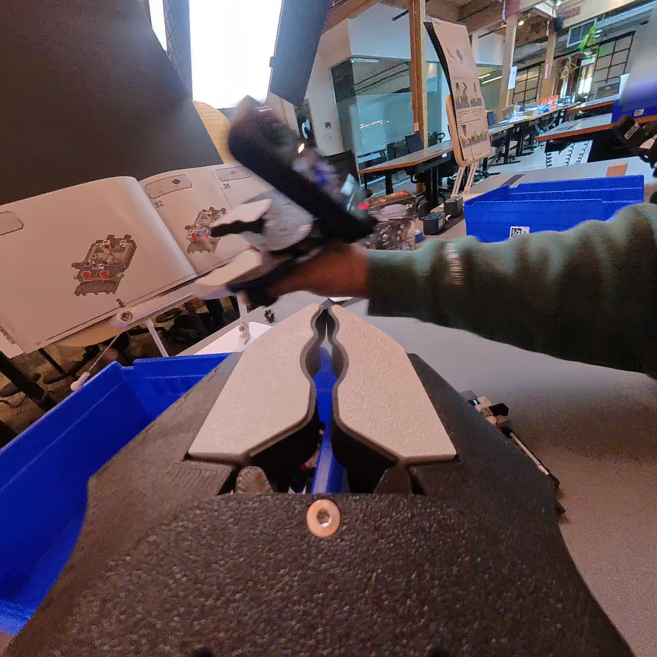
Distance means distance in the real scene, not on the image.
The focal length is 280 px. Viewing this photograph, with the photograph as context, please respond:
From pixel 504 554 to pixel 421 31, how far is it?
609.0 centimetres

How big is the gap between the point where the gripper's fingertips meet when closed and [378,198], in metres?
0.627

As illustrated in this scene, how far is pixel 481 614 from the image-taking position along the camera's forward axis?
0.129ft

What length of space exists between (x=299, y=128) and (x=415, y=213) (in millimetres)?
5347

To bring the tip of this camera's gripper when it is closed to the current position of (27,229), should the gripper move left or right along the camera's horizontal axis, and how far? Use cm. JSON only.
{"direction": "left", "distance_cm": 28.5}

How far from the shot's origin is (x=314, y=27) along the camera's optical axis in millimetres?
471

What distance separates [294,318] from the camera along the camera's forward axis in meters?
0.113

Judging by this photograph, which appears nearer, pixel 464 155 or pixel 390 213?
pixel 390 213

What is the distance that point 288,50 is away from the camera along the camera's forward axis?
49.4cm

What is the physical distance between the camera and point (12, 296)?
260 millimetres

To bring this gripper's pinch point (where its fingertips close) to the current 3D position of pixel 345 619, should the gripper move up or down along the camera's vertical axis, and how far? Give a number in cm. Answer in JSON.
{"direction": "down", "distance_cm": 5.0}

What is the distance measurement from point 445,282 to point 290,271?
0.471 ft

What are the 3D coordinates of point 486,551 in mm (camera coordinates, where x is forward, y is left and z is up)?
(45, -26, -37)

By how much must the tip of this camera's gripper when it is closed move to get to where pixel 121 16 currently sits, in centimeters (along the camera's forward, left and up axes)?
(19.1, 24.9, 36.9)

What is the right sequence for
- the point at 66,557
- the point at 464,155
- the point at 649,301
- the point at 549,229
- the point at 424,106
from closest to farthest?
the point at 649,301, the point at 66,557, the point at 549,229, the point at 464,155, the point at 424,106

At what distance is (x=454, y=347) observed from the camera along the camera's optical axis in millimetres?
389

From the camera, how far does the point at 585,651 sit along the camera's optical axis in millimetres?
37

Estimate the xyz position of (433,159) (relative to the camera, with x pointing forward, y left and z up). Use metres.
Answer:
(3.284, -1.245, 2.012)

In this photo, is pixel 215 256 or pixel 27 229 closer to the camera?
pixel 27 229

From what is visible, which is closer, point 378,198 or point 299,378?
point 299,378

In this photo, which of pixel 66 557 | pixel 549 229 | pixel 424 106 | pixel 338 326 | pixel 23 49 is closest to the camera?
pixel 338 326

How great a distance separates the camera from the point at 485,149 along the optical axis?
112.0 cm

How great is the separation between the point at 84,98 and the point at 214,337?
380mm

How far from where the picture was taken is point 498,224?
673 mm

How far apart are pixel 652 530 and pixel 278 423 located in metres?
0.286

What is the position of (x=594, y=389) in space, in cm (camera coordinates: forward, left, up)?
(28.8, -27.8, -6.4)

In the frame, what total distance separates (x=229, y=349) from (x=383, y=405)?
46.6 centimetres
